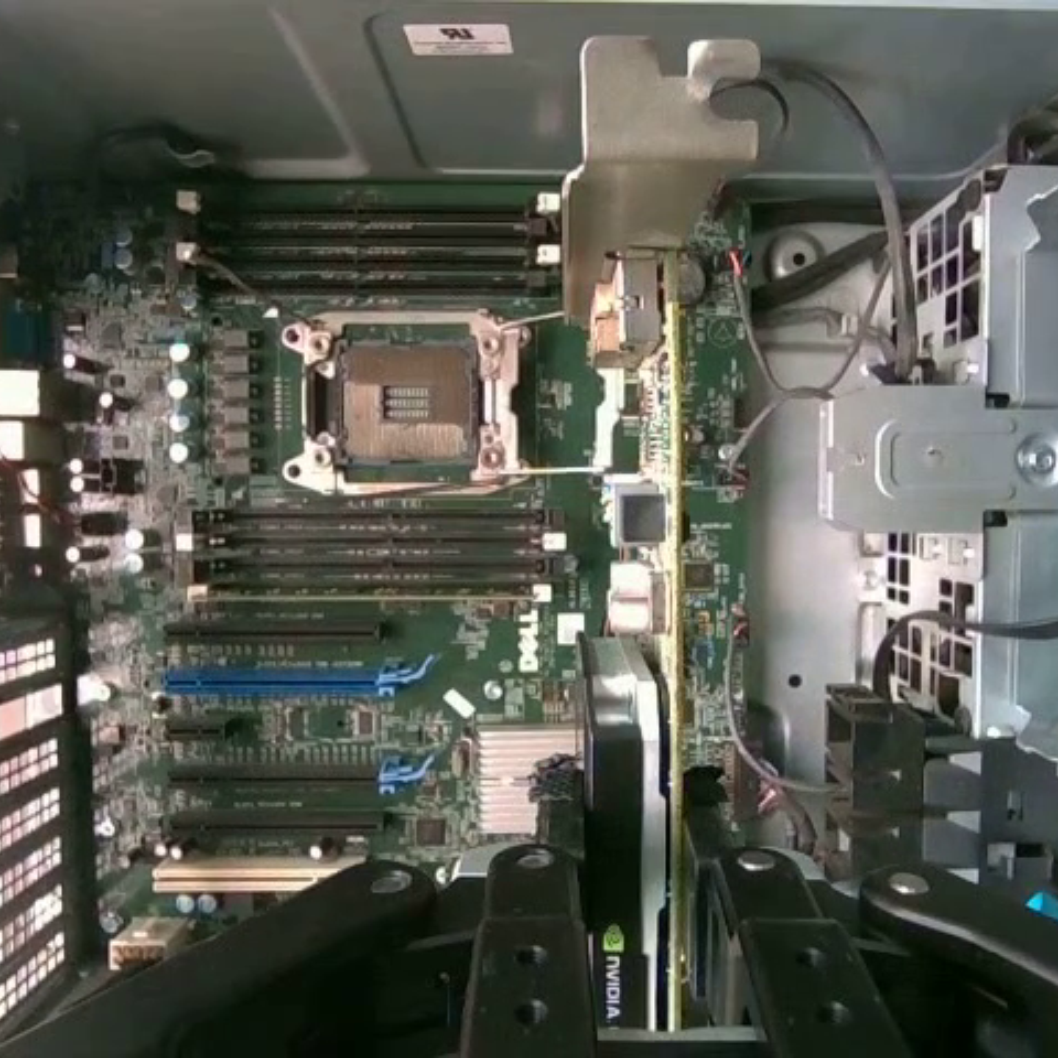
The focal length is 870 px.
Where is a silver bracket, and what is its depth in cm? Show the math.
Location: (915, 457)
Endpoints: (949, 386), (949, 532)
Size in the image = 532 - 386 = 146 px
Physical size: about 4.9 cm
Distance = focal length * physical size / size in the image = 870 * 4.9 / 146 = 29.2 cm
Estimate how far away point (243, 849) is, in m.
0.369
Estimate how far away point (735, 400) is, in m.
0.362
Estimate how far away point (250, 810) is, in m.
0.368
